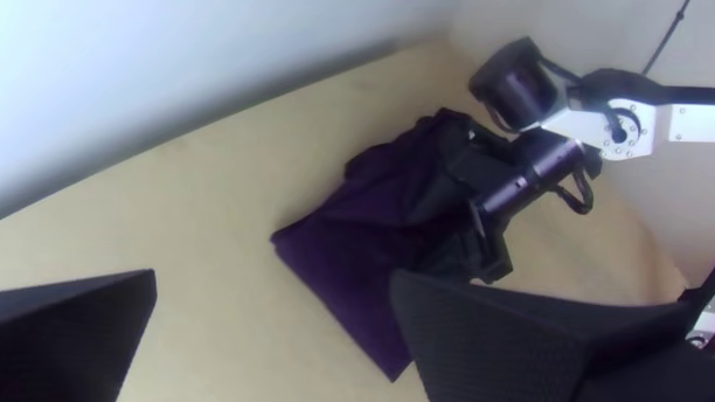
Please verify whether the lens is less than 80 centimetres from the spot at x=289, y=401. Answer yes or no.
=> Yes
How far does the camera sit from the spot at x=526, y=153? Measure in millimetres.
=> 330 millimetres
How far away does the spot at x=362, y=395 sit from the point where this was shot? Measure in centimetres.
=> 34.9 centimetres
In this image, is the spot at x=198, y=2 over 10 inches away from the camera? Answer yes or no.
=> Yes
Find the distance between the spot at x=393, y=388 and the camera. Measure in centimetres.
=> 36.1 centimetres
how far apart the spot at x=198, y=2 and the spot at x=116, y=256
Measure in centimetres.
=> 32.8 centimetres
